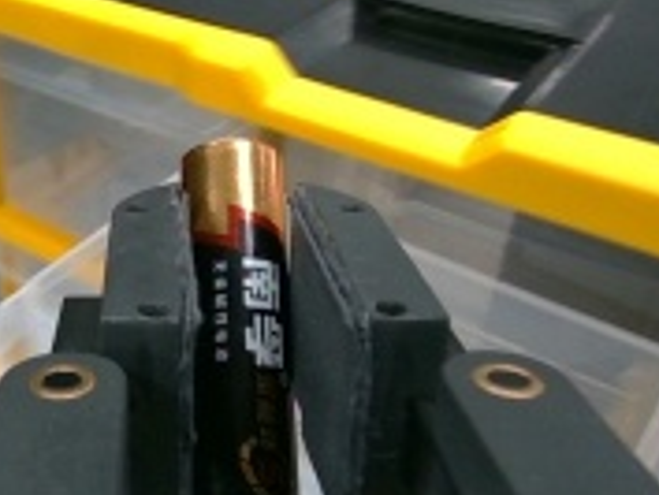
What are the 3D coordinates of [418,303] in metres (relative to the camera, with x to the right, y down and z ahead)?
(0.008, 0.005, 0.084)

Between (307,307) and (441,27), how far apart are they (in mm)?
173

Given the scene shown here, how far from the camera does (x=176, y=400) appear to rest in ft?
0.263

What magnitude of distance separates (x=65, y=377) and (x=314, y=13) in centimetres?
19.0

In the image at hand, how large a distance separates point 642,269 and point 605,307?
0.014 m

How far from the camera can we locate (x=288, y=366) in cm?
10.7

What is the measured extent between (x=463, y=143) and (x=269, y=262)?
9.4 cm

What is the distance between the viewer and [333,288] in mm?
90

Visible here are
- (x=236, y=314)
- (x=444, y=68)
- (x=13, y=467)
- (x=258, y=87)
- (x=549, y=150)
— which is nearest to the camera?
(x=13, y=467)

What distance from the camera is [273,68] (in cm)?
21.5

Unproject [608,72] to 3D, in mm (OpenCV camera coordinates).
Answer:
(69, -45, 219)

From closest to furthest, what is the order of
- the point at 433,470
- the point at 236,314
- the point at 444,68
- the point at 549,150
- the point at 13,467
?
1. the point at 13,467
2. the point at 433,470
3. the point at 236,314
4. the point at 549,150
5. the point at 444,68

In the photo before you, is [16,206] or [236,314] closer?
[236,314]

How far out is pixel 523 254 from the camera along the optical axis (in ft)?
0.707

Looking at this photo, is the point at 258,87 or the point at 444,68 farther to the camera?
the point at 444,68

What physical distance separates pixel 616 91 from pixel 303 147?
7.9 centimetres

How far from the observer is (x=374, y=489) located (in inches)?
3.39

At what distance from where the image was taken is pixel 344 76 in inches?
8.82

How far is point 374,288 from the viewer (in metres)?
0.087

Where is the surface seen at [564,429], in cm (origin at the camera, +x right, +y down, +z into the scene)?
(1.8, 1.5, 7.1)

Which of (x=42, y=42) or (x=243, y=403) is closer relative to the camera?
(x=243, y=403)

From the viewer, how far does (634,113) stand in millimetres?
202
